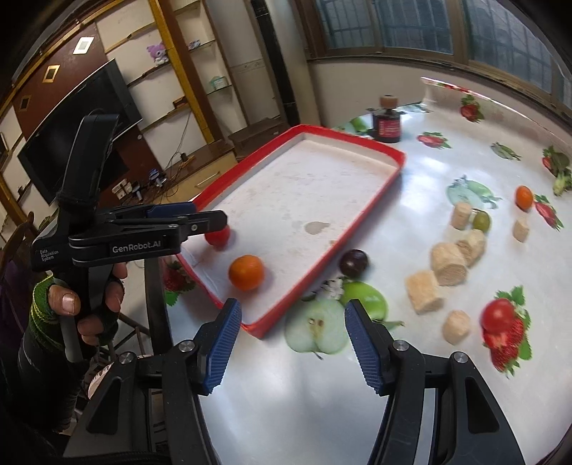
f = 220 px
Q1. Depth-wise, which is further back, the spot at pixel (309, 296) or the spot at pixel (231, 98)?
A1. The spot at pixel (231, 98).

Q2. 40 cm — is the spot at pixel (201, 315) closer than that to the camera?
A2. Yes.

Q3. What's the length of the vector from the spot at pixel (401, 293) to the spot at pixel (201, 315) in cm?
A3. 19.6 cm.

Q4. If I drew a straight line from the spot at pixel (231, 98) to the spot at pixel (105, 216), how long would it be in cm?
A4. 209.9 cm.

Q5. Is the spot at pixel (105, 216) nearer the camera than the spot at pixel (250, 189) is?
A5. Yes.

